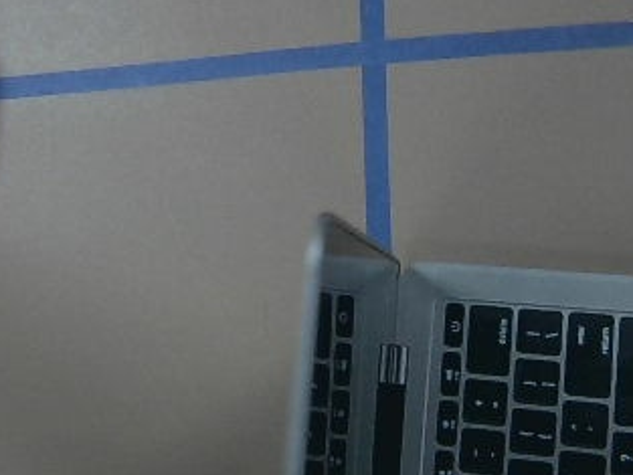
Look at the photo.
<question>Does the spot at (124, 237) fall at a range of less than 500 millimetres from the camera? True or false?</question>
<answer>true</answer>
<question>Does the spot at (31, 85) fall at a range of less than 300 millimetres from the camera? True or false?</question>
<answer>false</answer>
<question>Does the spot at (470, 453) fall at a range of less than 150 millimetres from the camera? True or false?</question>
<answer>false</answer>
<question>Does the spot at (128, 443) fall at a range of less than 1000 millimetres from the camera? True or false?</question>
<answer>true</answer>
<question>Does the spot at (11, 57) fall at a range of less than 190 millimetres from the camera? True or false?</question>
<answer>false</answer>
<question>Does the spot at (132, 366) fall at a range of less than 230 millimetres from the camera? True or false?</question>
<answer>false</answer>
